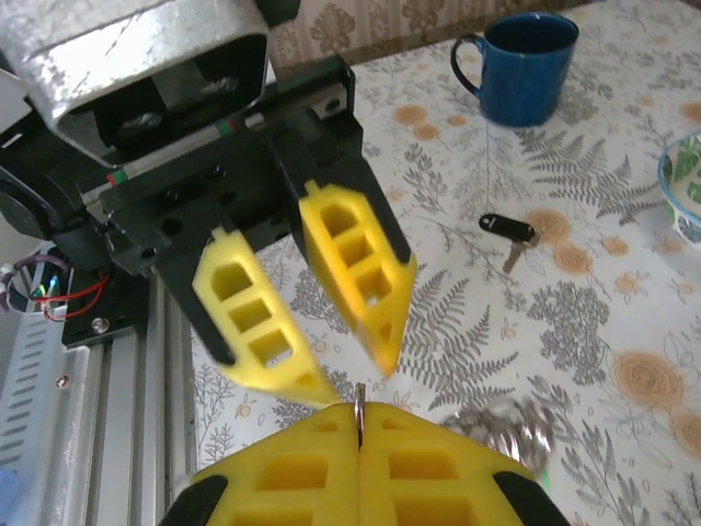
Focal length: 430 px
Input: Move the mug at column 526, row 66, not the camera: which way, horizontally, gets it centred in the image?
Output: Left
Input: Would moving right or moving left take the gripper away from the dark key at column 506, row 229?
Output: Left
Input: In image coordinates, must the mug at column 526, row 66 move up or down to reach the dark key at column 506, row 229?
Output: Down
